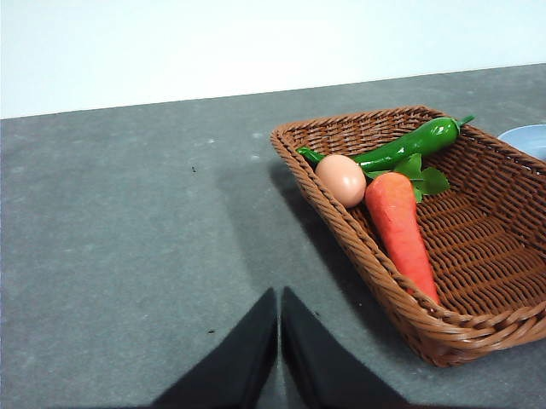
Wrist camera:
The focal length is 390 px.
How far is the spot at pixel (480, 267) from me, looking through this camera? Tell me briefly. -> Maybe 0.294 meters.
Is the spot at pixel (336, 256) located more distant from the camera compared to the spot at pixel (60, 329)? Yes or no? -> Yes.
How far is the spot at pixel (372, 306) from me, looking through this camera? Answer in a sentence. -> The depth is 0.280 meters.
